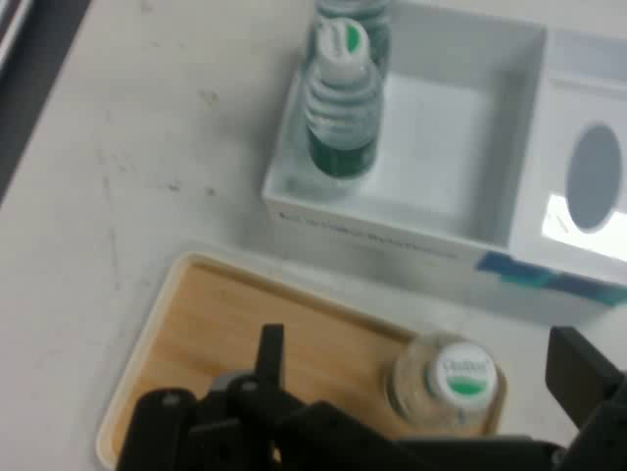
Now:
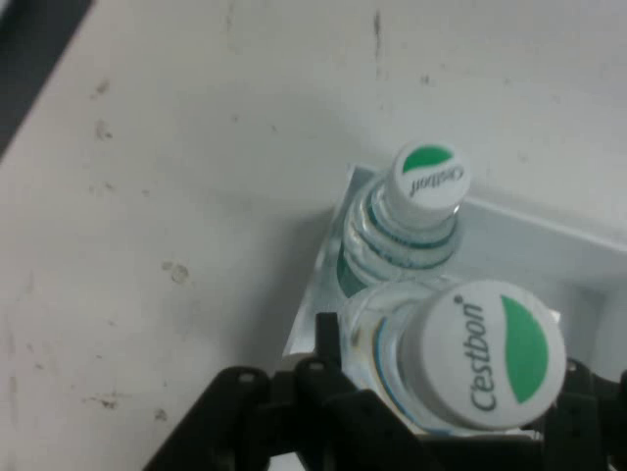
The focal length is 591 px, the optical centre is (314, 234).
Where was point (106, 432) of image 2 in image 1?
[175, 206]
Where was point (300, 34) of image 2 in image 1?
out of view
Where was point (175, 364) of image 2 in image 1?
[217, 159]
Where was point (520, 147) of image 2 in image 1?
out of view
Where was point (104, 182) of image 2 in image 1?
[153, 41]
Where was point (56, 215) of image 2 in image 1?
[122, 67]
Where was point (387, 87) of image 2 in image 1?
out of view
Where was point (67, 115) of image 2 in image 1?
out of view
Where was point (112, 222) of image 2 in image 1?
[161, 68]
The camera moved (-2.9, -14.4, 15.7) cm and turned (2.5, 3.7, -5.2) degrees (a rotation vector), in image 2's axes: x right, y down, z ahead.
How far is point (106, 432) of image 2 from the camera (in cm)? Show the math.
Match in image 1: (175, 206)
Lens distortion: small
Without the rotation = (175, 206) rotated by (-2.5, -3.7, 5.2) degrees = (136, 217)
Parallax in y = 217 - 432 = -215 px
Pixels from centre = 217 - 234 = -17 px
Depth = (focal length × move down - pixels from centre × move ahead) / parallax = (591 × (-14.4) - (-17) × 15.7) / (-215) = (-8510.4 - (-266.9)) / (-215) = -8243.5 / (-215) = 38.3 cm
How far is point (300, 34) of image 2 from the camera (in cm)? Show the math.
Match in image 1: out of view, so can't triangulate
Depth by eye ≈ 47.5 cm
